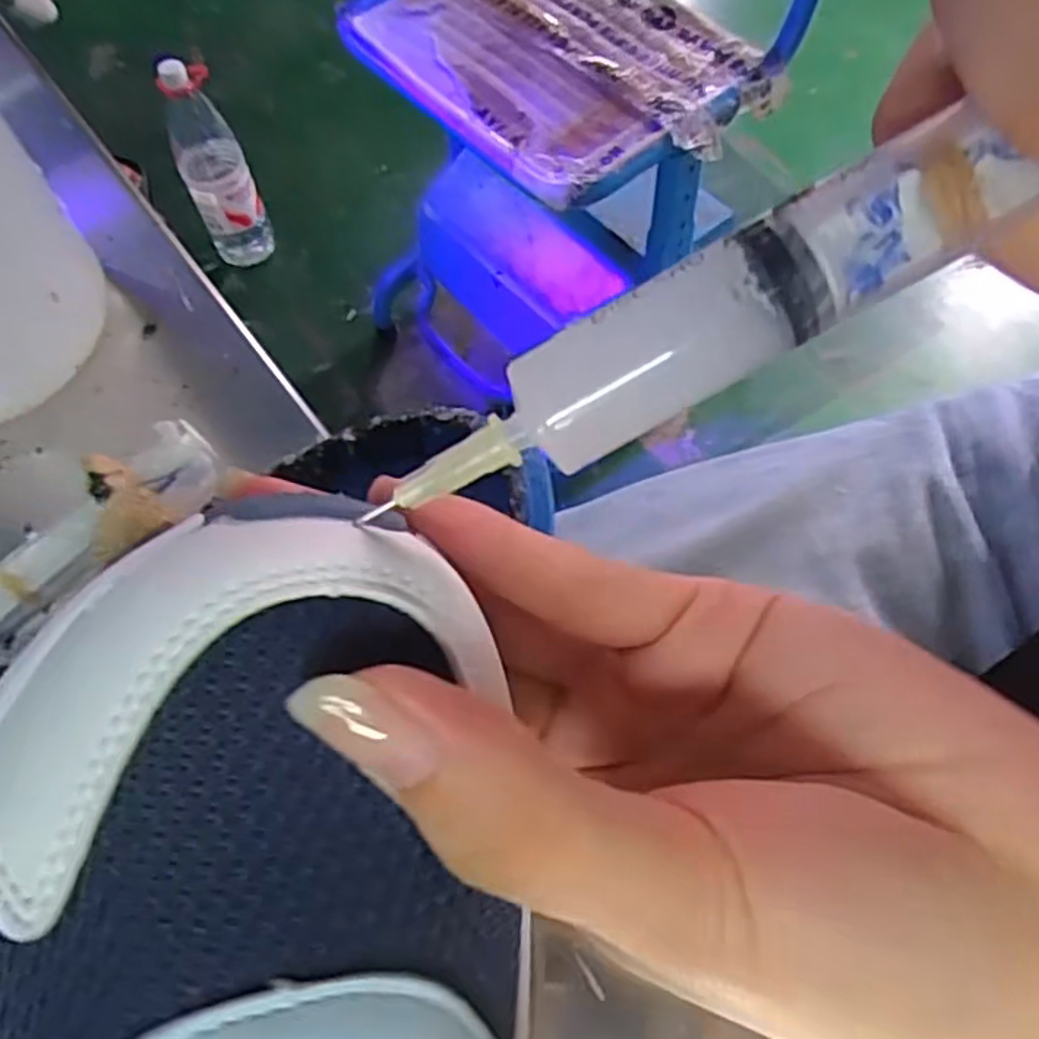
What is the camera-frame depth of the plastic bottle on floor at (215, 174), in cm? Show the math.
Edges: (163, 57), (257, 265)
Real size across the view ≈ 34.1 cm
Size in pixels = √((257 - 163)² + (265 - 57)²) = 228 px
Focal length ≈ 820 px
Depth = focal length × real size / size in pixels = 820 × 34.1 / 228 = 122.6 cm
